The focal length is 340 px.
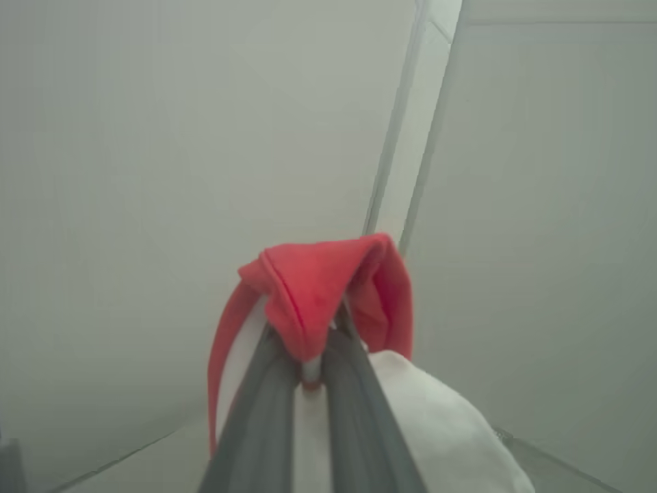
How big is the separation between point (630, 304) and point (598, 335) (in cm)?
8.0

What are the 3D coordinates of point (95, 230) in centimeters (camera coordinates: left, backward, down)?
(28.9, -40.2, -2.0)

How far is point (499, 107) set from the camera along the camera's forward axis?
717mm

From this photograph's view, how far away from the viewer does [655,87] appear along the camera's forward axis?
57.5cm

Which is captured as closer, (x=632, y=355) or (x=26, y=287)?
(x=26, y=287)

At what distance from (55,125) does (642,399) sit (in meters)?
1.002

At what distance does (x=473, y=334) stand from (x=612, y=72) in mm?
572

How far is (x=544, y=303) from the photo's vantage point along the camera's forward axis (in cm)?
69.1

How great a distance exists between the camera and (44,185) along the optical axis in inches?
14.00

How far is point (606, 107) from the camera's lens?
24.29 inches

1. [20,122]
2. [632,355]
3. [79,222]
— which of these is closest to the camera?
[20,122]

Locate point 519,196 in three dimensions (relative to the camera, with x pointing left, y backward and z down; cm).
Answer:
(-39.3, -70.4, -10.2)

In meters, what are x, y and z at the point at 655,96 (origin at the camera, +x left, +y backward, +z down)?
(-0.563, -0.575, -0.258)

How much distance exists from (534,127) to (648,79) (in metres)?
0.183

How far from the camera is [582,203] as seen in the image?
25.37 inches

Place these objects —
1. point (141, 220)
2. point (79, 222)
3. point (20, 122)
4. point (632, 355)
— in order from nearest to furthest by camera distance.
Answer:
1. point (20, 122)
2. point (79, 222)
3. point (141, 220)
4. point (632, 355)

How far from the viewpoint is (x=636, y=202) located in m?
0.599

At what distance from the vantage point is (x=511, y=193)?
0.712m

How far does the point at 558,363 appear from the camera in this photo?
2.219 ft

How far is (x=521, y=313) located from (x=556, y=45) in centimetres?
53.5

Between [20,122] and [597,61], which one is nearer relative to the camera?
[20,122]

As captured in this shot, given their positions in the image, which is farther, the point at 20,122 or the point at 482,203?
the point at 482,203

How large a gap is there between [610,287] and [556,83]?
1.324 ft
